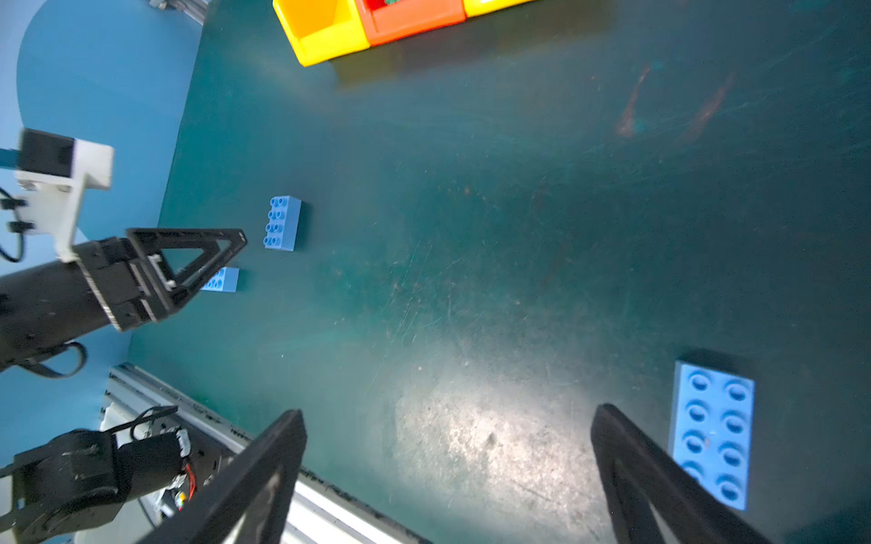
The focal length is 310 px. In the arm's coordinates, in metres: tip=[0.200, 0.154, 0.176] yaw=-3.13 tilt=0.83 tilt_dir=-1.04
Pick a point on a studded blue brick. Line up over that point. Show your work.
Studded blue brick: pixel (712, 409)
Going straight down, the gripper lands at: (534, 366)
Gap right in the picture: about 0.100 m
Gap up in the picture: about -0.016 m
Picture right, in the arm's axes = (cos(yaw), sin(yaw)) = (cos(-3.13), sin(-3.13)) = (-1.000, -0.012)
Picture up, in the arm's axes = (-sin(yaw), cos(yaw)) = (0.012, -1.000)
Move = gap right * picture right + gap up * picture up = 0.100 * (-1.000, -0.012) + (-0.016) * (0.012, -1.000) = (-0.100, 0.015) m
New position = tip + move = (0.200, 0.154) + (-0.100, 0.015) = (0.100, 0.169) m
Distance to move = sqrt((-0.100)^2 + 0.015^2) = 0.101 m
Already lined up (within 0.02 m)? 0.101 >= 0.02, so no
